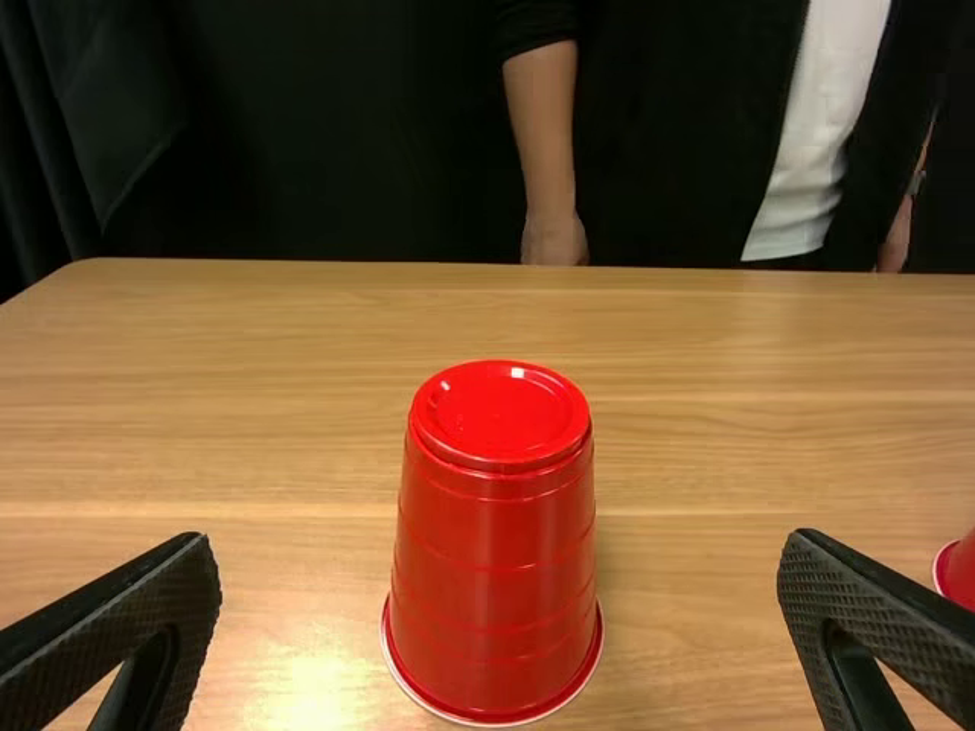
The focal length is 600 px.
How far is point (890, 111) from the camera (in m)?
0.611
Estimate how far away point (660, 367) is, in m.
0.451
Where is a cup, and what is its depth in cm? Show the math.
Location: (492, 620)
Edges: (396, 543), (594, 543)
Apparent size = 594 - 396 = 198 px
Physical size ≈ 7.2 cm
Depth = focal length · physical size / apparent size = 600 · 7.2 / 198 = 21.8 cm
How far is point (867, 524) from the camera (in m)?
0.317
